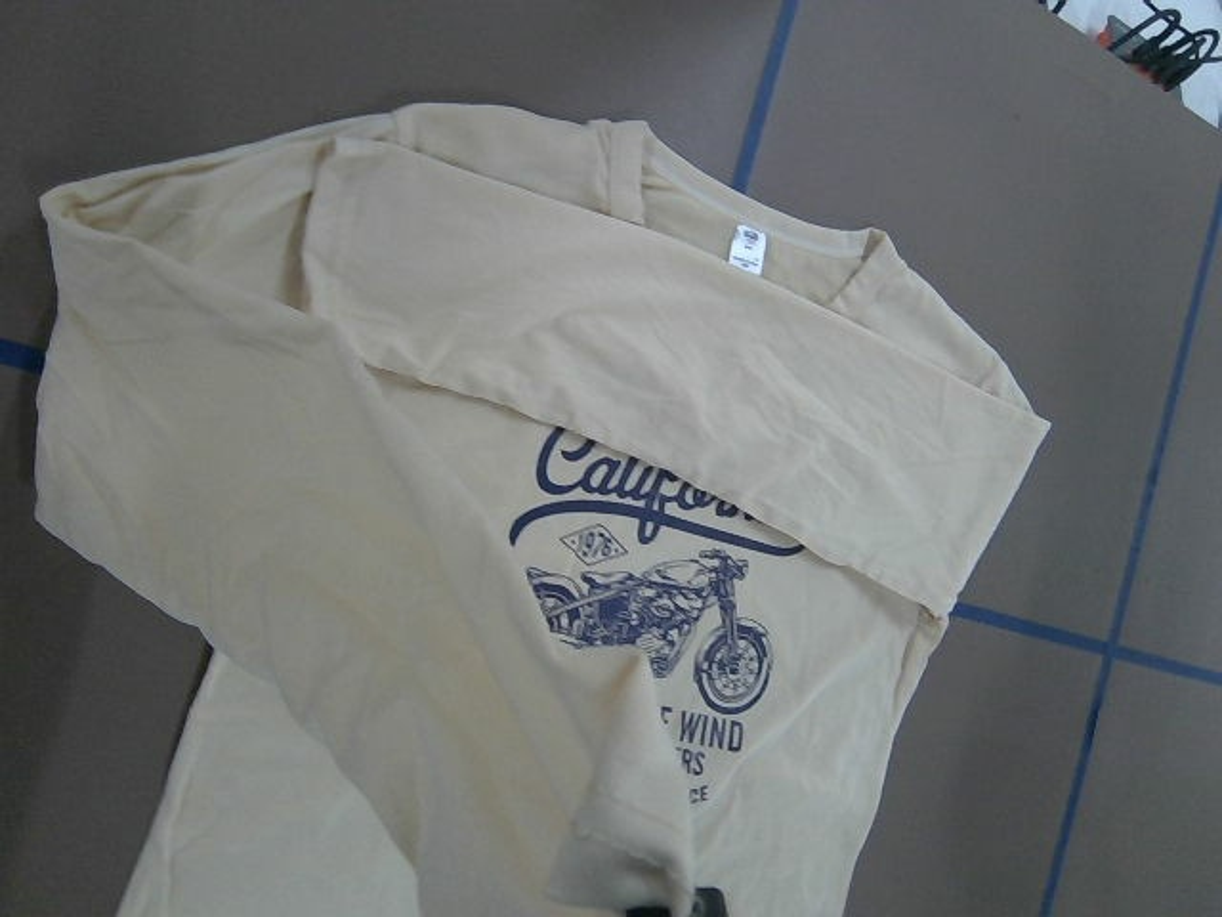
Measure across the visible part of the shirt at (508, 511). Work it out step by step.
Actual size ≈ 53.3 cm
Edges: (37, 511), (1003, 511)
Apparent size = 1003 − 37 = 966 px
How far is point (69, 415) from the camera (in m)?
0.34
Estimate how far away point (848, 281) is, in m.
0.53
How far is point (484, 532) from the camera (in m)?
0.26
